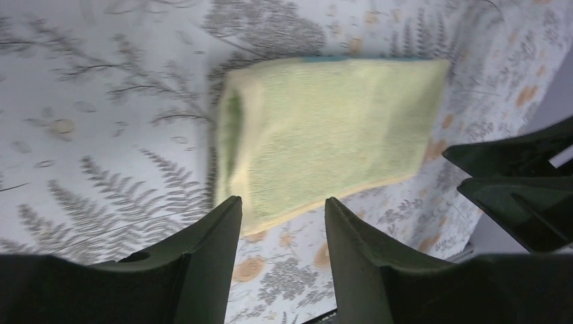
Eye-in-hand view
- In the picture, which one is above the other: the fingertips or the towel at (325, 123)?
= the towel at (325, 123)
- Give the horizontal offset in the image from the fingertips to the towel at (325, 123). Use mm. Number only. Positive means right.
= +31
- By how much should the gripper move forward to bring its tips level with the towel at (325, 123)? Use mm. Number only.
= 87
